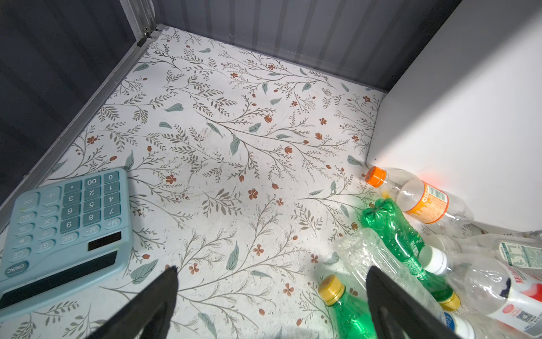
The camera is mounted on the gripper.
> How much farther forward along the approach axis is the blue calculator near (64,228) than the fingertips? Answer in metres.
Something like 0.111 metres.
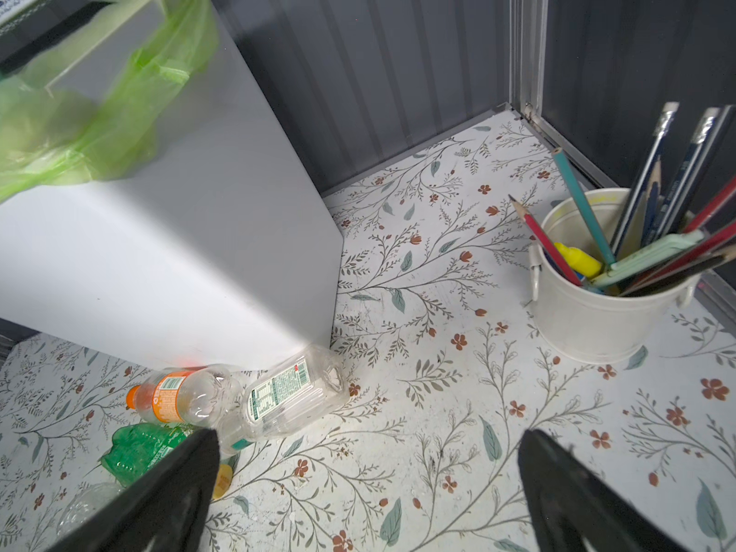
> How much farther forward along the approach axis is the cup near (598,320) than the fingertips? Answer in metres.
Something like 0.118 metres.
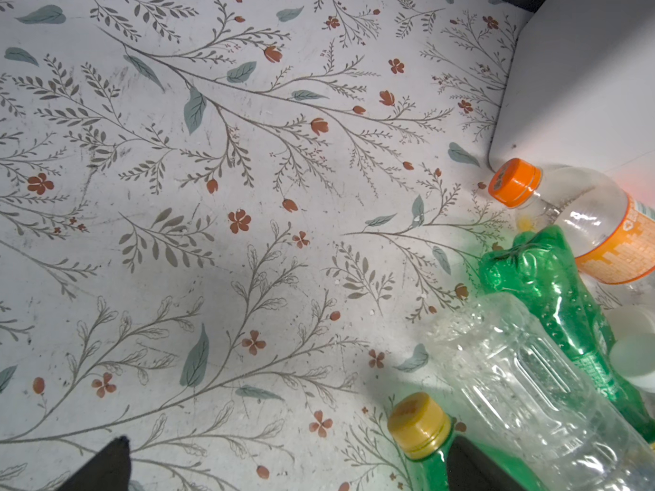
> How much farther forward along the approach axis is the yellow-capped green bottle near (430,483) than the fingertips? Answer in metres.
Something like 0.043 metres.
